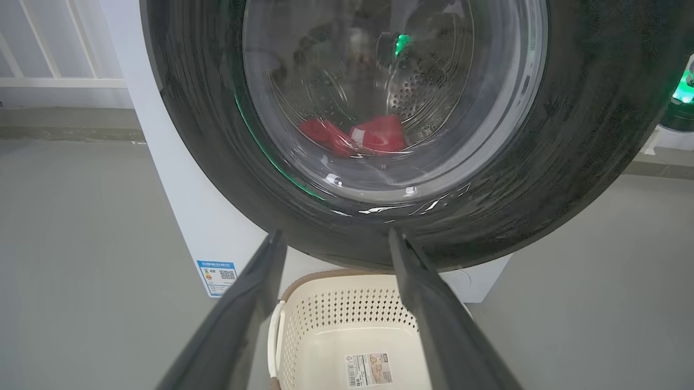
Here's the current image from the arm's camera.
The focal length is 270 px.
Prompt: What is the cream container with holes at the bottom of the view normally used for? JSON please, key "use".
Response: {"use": "holding and carrying laundry"}

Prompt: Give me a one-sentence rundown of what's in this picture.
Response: A gripper is in front of a front-loading washing machine with something red behind its round door, and a cream perforated basket sits on the grey floor below.

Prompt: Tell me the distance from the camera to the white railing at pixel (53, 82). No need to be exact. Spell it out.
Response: Thirty-eight inches

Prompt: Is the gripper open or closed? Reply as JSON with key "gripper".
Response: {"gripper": "open"}

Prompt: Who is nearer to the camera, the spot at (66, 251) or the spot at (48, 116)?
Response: The spot at (66, 251)

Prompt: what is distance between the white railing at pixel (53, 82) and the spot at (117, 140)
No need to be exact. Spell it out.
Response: Twelve inches

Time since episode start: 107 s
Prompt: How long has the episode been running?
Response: The episode has been running for 107 s.

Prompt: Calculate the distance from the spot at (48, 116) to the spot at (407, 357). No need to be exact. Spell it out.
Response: Sixty-two inches

